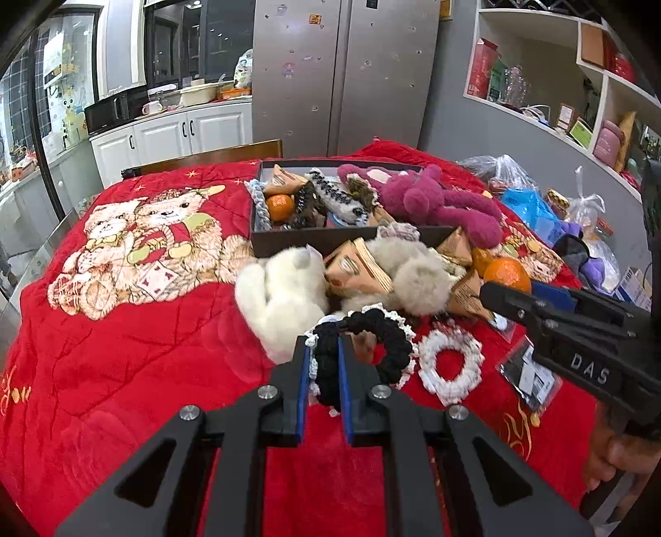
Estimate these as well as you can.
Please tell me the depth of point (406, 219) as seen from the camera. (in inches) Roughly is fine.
13 inches.
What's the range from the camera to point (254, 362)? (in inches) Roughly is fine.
8 inches.
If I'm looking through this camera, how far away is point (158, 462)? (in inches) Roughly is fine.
2 inches.
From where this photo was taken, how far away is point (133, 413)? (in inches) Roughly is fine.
6 inches.
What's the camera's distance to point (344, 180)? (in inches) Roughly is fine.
15 inches.
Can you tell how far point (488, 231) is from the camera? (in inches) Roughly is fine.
9 inches.
